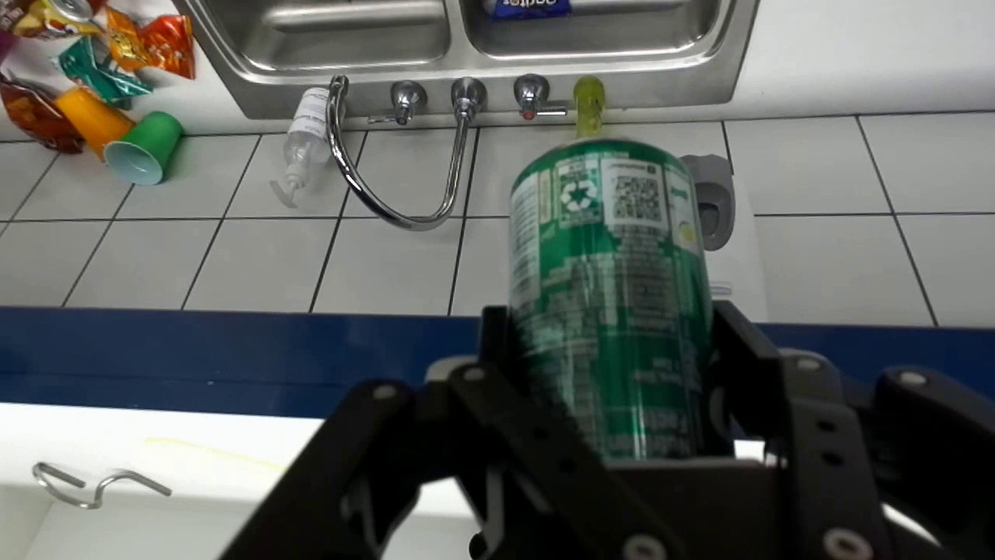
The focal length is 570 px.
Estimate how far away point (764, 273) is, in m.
0.74
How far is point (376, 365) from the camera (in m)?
0.36
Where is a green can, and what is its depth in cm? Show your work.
Position in the image: (609, 277)
Opposite edges: (510, 299), (710, 299)
Size in the image = 710 - 510 = 200 px
Real size ≈ 5.2 cm
Distance = focal length · real size / size in the image = 570 · 5.2 / 200 = 14.8 cm
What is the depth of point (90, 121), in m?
0.98
